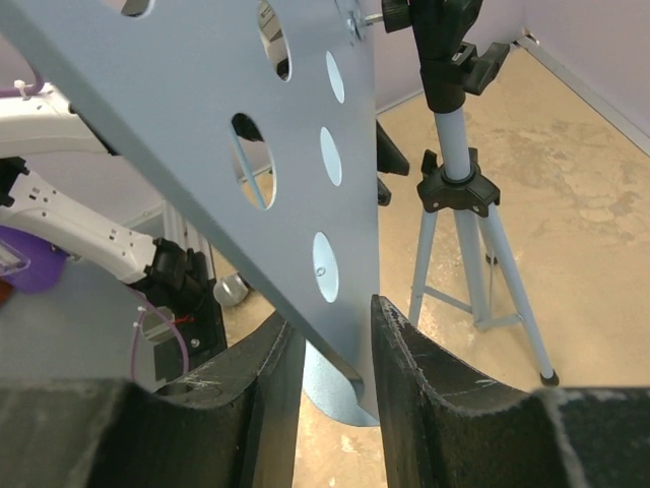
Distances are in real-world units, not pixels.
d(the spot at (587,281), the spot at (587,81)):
0.386 m.
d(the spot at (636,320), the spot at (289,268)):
0.582 m.
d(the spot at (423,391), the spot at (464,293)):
0.579 m.
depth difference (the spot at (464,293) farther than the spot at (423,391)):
0.547 m.
